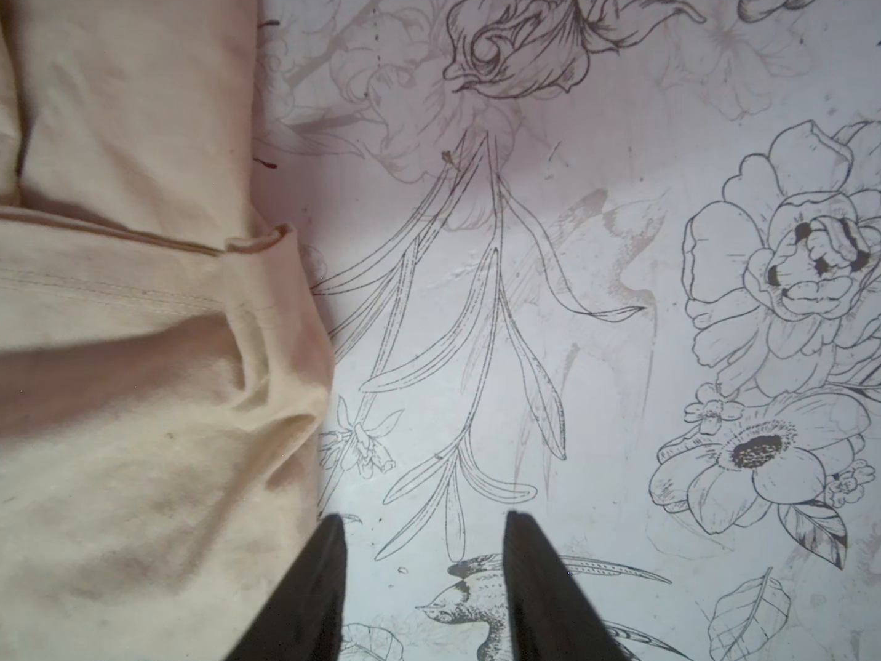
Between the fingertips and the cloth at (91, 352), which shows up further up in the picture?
the cloth at (91, 352)

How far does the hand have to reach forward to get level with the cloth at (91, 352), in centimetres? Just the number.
6.2

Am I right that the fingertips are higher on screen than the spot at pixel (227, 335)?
no

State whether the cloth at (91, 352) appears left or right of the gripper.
left

